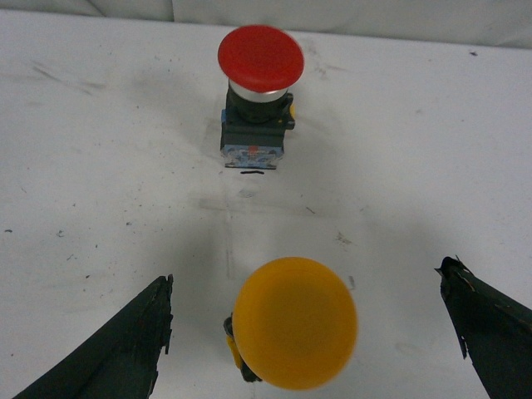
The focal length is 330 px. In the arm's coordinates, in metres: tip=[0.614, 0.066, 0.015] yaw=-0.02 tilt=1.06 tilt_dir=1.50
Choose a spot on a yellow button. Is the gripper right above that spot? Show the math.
Yellow button: pixel (293, 332)
Going straight down, the gripper lands at: (290, 281)
Offset right in the picture: about 0.001 m
Offset up in the picture: about -0.016 m
Picture right, in the arm's axes = (cos(yaw), sin(yaw)) = (cos(-0.02), sin(-0.02)) = (1.000, -0.020)
Picture up, in the arm's axes = (-sin(yaw), cos(yaw)) = (0.020, 1.000)
Move = offset right * picture right + offset up * picture up = 0.001 * (1.000, -0.020) + (-0.016) * (0.020, 1.000) = (0.001, -0.016) m
New position = tip + move = (0.614, 0.066) + (0.001, -0.016) = (0.615, 0.050) m
Distance to move = sqrt(0.001^2 + (-0.016)^2) = 0.016 m
Lined up (within 0.02 m)? 0.016 < 0.02, so yes
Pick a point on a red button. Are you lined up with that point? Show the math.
Red button: pixel (258, 92)
Going straight down, the gripper lands at: (290, 281)
Offset right in the picture: about -0.012 m
Offset up in the picture: about 0.084 m
Picture right, in the arm's axes = (cos(yaw), sin(yaw)) = (cos(-0.02), sin(-0.02)) = (1.000, -0.020)
Picture up, in the arm's axes = (-sin(yaw), cos(yaw)) = (0.020, 1.000)
Move = offset right * picture right + offset up * picture up = -0.012 * (1.000, -0.020) + 0.084 * (0.020, 1.000) = (-0.010, 0.084) m
New position = tip + move = (0.614, 0.066) + (-0.010, 0.084) = (0.604, 0.150) m
Distance to move = sqrt((-0.010)^2 + 0.084^2) = 0.085 m
Lined up (within 0.02 m)? 0.085 >= 0.02, so no
